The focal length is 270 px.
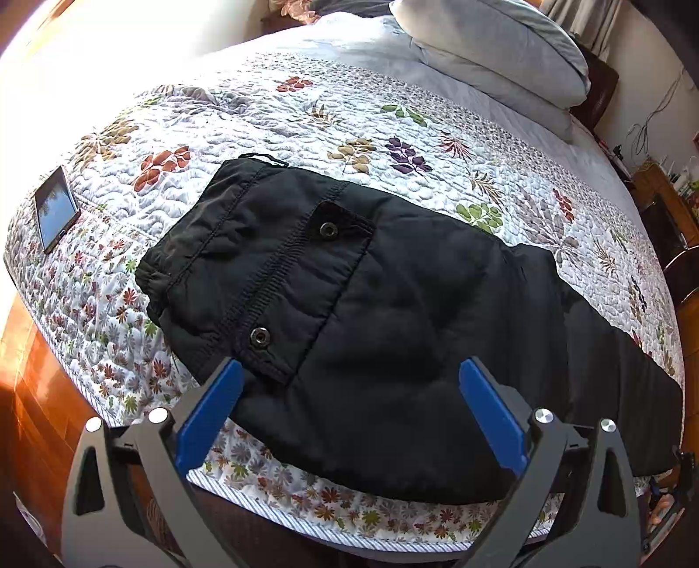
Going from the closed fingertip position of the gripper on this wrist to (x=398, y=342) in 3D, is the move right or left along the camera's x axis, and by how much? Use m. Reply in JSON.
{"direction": "right", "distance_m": 0.029}

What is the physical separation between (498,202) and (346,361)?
13.65 inches

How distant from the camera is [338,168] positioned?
286mm

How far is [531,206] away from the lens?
0.382m

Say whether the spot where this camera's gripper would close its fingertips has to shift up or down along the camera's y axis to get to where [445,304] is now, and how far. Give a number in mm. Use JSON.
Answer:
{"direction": "up", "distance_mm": 23}

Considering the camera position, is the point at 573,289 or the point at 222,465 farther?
the point at 573,289

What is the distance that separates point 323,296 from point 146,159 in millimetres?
292

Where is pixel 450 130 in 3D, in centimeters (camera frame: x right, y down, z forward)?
(19.2, -30.4, 43.2)

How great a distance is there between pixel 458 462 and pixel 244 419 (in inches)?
5.43

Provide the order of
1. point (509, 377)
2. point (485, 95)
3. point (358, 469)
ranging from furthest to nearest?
point (485, 95)
point (509, 377)
point (358, 469)

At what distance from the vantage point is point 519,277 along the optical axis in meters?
0.209

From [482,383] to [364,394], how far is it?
77mm

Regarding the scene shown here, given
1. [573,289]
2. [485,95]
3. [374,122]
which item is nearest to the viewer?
[573,289]

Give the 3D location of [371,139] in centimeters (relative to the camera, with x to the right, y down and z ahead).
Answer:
(2.9, -21.4, 34.5)

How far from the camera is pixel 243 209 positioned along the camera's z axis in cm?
17.0

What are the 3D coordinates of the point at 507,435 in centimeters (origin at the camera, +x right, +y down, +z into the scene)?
(4.9, 4.7, 6.5)

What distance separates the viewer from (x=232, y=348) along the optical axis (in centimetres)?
14.1

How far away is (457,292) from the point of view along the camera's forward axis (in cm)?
18.3

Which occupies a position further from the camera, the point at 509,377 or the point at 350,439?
the point at 509,377

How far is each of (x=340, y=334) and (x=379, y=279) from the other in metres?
0.043

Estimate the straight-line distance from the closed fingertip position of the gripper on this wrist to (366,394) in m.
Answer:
0.033

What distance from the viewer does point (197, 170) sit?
0.765 feet

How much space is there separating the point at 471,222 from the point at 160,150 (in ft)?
1.300

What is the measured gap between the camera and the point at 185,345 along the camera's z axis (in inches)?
5.15

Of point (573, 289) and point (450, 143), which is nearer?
point (573, 289)

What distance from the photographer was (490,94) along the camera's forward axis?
0.637 metres

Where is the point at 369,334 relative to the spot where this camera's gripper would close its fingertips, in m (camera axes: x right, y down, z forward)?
(0.011, -0.006, 0.027)
